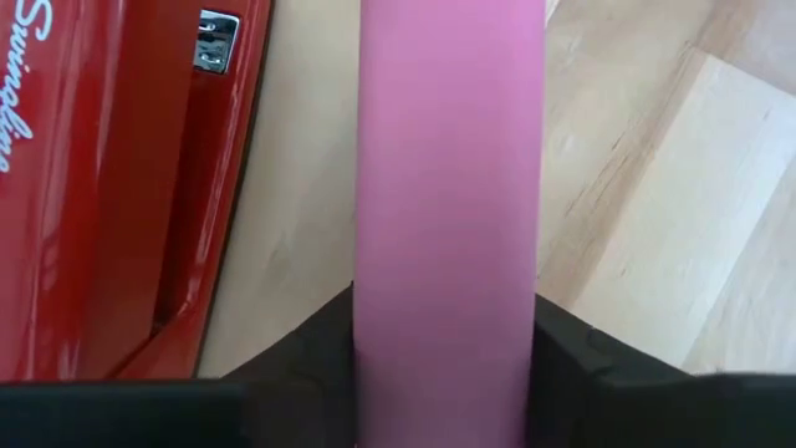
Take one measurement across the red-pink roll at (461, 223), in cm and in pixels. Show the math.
Real size ≈ 3.0 cm
Edge pixels: (359, 221), (536, 226)
Apparent size = √((536 - 359)² + (226 - 221)²) = 177 px
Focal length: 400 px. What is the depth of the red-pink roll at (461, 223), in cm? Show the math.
Distance from the camera = focal length × real size / apparent size = 400 × 3.0 / 177 = 6.8 cm
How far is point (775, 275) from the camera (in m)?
0.132
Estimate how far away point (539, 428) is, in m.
0.078
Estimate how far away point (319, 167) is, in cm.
13.2
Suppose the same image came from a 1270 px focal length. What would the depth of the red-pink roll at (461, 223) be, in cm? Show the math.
Distance from the camera = focal length × real size / apparent size = 1270 × 3.0 / 177 = 21.5 cm
